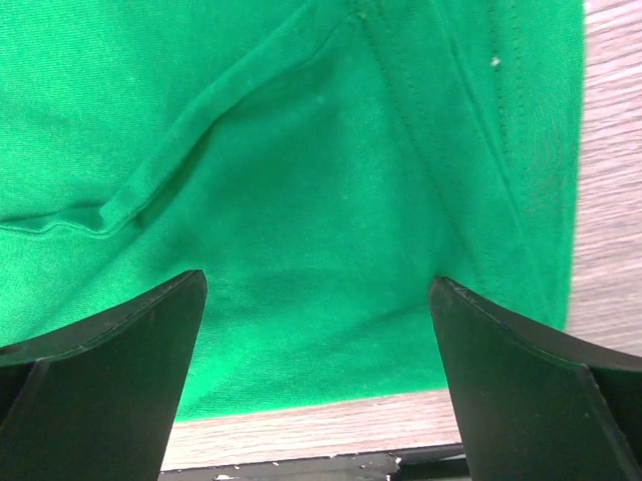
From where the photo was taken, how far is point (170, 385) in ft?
0.389

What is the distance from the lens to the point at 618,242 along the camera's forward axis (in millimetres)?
142

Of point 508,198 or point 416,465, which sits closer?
point 508,198

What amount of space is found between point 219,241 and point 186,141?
0.040 m

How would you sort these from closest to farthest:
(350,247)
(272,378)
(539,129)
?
(539,129) < (350,247) < (272,378)

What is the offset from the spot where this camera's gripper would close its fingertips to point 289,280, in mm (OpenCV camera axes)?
(-11, -2, 11)

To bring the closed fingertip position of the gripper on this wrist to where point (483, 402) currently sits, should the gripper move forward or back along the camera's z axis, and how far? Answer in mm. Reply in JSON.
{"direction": "back", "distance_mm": 48}

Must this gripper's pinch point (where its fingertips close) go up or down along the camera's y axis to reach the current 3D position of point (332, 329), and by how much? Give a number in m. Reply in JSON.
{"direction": "down", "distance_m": 0.020}

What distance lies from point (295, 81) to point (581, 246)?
11.9cm

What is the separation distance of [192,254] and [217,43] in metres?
0.079

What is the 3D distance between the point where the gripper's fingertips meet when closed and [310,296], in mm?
15

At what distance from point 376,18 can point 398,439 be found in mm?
181

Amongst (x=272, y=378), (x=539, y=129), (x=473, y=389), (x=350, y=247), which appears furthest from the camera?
(x=272, y=378)

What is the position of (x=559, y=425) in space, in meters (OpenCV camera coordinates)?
(0.042, 0.033, 0.070)

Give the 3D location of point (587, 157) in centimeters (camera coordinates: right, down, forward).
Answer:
(9.0, -2.8, 13.2)

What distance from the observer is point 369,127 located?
0.134 metres

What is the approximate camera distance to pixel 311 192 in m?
0.145

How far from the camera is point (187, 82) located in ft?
0.440

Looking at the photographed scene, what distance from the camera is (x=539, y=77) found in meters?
0.122

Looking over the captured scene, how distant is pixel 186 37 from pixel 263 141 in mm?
41

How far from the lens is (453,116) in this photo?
0.130 metres

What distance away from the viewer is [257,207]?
0.491 feet

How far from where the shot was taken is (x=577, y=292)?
5.95 inches

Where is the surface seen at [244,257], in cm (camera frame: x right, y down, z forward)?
(-3.2, 0.7, 15.8)

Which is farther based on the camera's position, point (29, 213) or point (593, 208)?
point (29, 213)

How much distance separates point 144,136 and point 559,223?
6.05 inches

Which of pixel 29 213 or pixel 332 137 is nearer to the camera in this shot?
pixel 332 137
